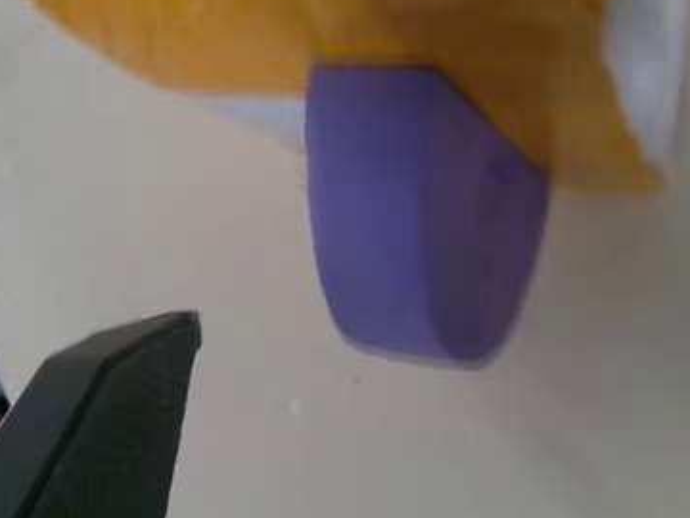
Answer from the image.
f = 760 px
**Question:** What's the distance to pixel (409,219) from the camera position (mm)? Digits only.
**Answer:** 107

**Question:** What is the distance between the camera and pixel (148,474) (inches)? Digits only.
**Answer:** 3.3

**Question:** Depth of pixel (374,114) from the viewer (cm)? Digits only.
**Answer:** 10.4

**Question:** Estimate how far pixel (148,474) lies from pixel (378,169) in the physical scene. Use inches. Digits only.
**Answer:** 2.0

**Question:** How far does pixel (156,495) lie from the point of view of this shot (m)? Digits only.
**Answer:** 0.085

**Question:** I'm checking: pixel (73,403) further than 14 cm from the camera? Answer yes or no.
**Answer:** no

